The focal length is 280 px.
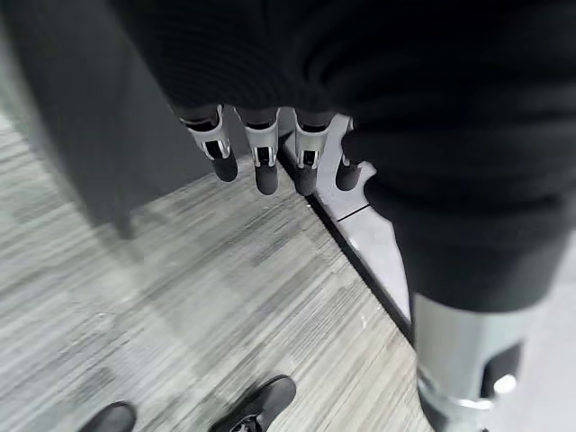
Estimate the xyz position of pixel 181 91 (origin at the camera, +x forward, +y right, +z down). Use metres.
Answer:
(0.085, -0.034, -0.042)

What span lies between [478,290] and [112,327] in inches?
22.91

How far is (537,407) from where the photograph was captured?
60.1 centimetres

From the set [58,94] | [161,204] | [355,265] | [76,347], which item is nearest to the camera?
[58,94]

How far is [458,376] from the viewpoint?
0.087 metres

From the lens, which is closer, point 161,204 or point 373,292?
point 161,204

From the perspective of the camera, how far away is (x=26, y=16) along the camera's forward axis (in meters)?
0.163

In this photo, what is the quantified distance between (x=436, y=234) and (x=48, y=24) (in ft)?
0.807

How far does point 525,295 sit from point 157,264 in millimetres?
590

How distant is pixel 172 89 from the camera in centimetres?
8.5

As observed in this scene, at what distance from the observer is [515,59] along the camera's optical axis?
4.3 cm

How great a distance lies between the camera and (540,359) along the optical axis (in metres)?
0.543

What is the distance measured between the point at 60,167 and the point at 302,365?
1.864 ft

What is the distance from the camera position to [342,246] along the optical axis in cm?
77.0

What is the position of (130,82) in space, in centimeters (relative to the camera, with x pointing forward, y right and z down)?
(21.1, -12.2, -11.2)

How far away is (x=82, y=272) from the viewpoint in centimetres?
49.8

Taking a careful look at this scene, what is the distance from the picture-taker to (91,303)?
1.610 ft

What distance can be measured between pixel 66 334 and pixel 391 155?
0.596 m

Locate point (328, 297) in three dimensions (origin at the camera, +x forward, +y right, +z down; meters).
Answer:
(0.712, 0.084, 0.166)

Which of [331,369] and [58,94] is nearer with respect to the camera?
[58,94]

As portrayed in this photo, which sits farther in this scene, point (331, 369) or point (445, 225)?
point (331, 369)

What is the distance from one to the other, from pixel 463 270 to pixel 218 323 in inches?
22.60

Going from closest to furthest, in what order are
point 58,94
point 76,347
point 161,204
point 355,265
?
1. point 58,94
2. point 76,347
3. point 161,204
4. point 355,265
